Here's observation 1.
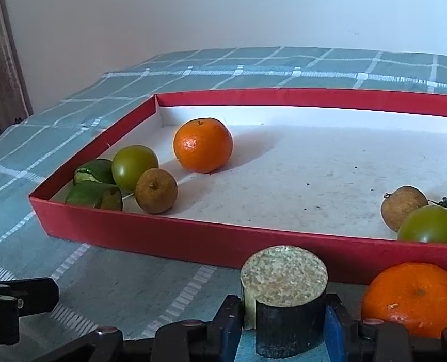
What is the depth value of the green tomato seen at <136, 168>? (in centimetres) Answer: 27 cm.
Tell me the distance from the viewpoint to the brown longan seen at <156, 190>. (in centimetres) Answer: 24 cm.
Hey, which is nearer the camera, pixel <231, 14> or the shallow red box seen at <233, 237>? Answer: The shallow red box seen at <233, 237>.
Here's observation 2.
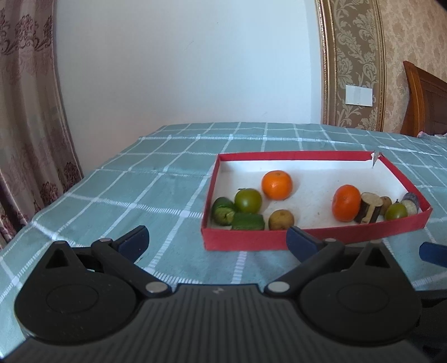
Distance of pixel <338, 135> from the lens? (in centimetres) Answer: 52 cm.
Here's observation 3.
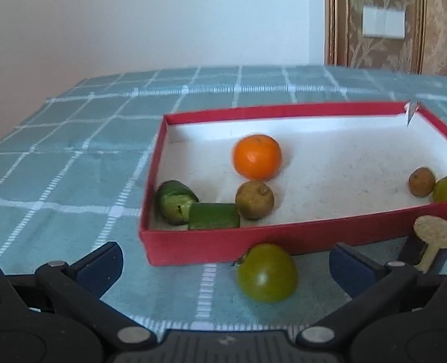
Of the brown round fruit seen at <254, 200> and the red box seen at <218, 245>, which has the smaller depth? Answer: The red box.
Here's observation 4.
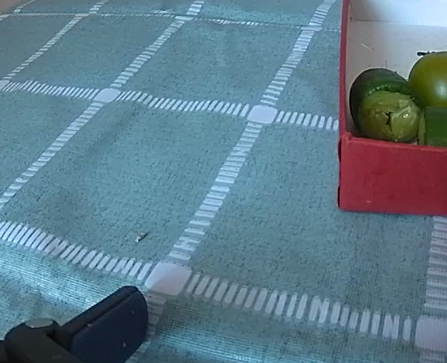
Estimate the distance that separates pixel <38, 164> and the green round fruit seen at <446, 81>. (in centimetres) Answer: 19 cm.
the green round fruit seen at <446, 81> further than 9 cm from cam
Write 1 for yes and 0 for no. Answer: 1
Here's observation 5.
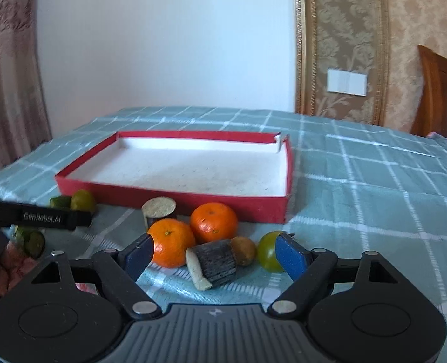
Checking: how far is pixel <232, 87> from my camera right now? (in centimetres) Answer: 90 cm.
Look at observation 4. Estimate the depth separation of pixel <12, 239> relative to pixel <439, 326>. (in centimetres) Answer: 5 cm.
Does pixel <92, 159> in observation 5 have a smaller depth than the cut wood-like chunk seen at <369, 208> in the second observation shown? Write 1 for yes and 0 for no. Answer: 0
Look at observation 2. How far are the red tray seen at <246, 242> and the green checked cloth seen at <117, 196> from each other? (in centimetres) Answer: 24 cm.
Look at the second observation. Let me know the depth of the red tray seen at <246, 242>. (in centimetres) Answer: 20 cm.
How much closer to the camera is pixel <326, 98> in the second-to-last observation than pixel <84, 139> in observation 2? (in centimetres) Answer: 63 cm.
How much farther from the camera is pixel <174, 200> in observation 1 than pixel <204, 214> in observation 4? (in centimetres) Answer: 6 cm.
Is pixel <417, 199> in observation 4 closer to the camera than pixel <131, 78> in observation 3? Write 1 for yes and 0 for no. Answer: 1
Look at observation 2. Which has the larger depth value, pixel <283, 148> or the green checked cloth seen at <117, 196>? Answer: Pixel <283, 148>.
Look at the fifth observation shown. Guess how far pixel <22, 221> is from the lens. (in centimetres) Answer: 13 cm.
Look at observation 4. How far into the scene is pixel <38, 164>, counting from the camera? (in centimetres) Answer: 23 cm.
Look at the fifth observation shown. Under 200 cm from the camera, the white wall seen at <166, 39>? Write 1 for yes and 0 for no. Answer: 1
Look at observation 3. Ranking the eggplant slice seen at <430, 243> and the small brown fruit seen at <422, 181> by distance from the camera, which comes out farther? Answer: The small brown fruit.
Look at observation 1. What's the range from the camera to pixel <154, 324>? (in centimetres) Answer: 18 cm.
